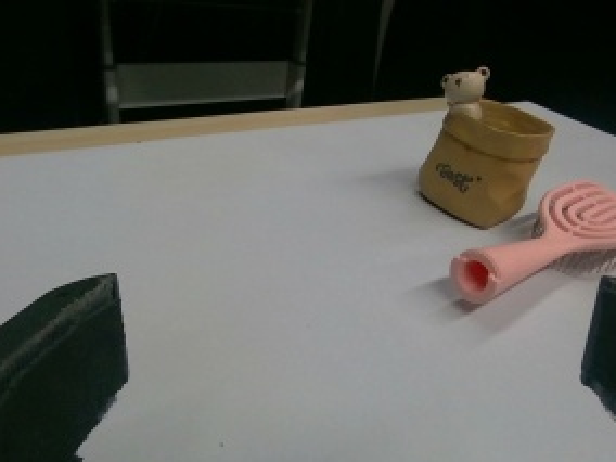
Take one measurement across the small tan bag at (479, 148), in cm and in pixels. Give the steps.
True size: about 10.1 cm
Opposite edges: (450, 214), (500, 103)
Apparent size = sqrt((500 - 450)^2 + (214 - 103)^2) = 122 px
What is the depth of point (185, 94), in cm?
175.6
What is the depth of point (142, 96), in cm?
166.1
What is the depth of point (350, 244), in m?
0.319
